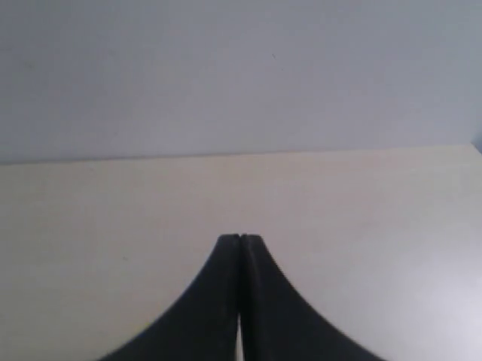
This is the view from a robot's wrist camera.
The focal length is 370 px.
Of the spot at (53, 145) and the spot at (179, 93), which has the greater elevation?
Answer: spot at (179, 93)
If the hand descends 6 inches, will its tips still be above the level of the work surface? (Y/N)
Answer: Y
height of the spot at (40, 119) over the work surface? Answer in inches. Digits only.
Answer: 2.7
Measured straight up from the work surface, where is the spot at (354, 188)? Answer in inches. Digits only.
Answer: 0.0
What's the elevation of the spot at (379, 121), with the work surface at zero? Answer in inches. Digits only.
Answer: 2.9
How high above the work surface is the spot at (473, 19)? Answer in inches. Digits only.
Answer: 10.2
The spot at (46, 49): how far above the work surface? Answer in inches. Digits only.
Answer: 5.8
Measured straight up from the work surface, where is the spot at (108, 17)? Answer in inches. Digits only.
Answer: 7.3
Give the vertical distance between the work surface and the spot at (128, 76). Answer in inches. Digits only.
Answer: 5.0
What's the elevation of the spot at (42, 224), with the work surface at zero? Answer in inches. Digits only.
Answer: 0.0
